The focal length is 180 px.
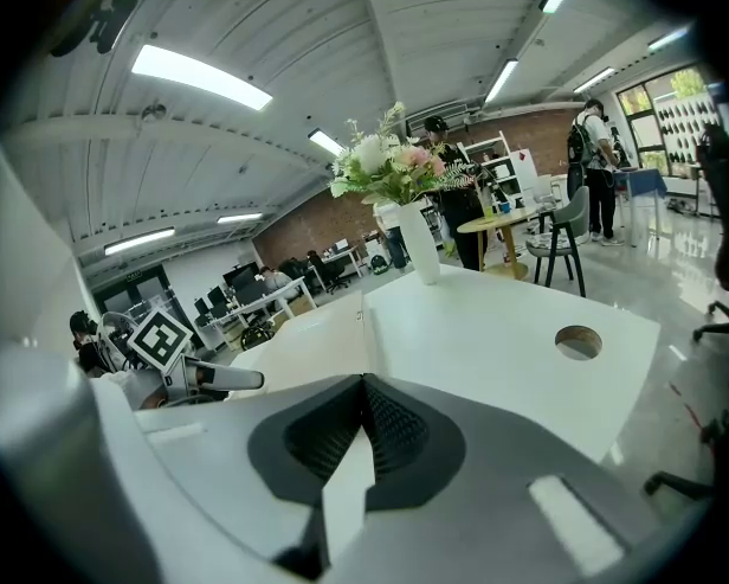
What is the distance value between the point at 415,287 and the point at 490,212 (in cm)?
128.9

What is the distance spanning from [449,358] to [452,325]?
0.075 m

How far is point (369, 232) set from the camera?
4.501 metres

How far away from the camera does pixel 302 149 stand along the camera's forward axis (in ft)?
8.923

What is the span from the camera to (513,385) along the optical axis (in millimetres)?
142

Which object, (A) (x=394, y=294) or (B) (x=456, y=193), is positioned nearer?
(A) (x=394, y=294)

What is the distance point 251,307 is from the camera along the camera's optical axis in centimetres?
229.9

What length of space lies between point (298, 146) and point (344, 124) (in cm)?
89.9

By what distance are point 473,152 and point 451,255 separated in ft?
8.645

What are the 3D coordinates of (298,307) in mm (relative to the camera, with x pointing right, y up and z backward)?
(-947, -223, -2491)

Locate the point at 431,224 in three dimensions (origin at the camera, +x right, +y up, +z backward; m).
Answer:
(1.445, 1.459, -3.598)

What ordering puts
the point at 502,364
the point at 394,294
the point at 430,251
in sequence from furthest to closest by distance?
the point at 394,294
the point at 430,251
the point at 502,364

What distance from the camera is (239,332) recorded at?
3.170 meters

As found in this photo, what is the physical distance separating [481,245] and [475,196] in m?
0.472

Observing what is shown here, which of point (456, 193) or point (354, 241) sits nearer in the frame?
point (456, 193)

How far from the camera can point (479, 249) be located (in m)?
1.333

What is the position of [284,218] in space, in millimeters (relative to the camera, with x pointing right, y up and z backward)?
(-2376, 2180, -4846)

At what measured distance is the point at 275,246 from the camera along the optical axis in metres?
5.303

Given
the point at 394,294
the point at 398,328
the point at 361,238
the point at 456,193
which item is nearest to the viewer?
the point at 398,328

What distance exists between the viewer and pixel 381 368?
0.263 meters

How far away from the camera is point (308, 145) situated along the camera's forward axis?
265.2cm

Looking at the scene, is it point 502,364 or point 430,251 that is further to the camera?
point 430,251

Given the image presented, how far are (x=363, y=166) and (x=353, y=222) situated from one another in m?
4.465
